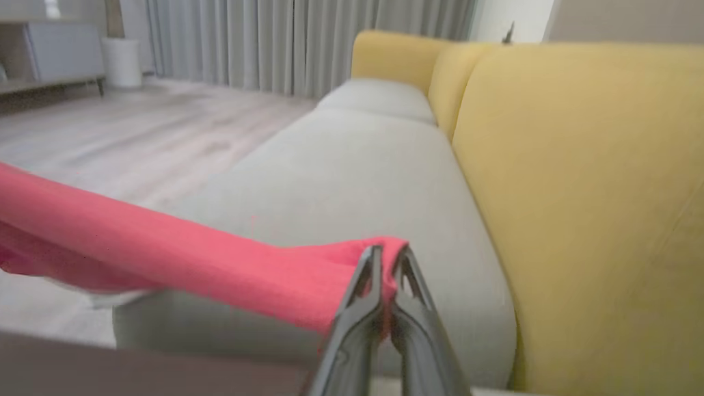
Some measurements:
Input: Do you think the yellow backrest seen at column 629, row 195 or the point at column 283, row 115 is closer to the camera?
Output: Looks like the yellow backrest seen at column 629, row 195.
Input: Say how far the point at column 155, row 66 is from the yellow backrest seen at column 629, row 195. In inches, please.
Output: That's roughly 160.6 in.
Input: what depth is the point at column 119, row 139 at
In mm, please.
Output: Somewhere near 1805 mm.
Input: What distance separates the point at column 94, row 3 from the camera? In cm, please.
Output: That's 279.5 cm.
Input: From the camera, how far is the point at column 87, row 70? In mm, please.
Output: Roughly 2416 mm.
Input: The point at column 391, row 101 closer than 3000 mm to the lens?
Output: yes
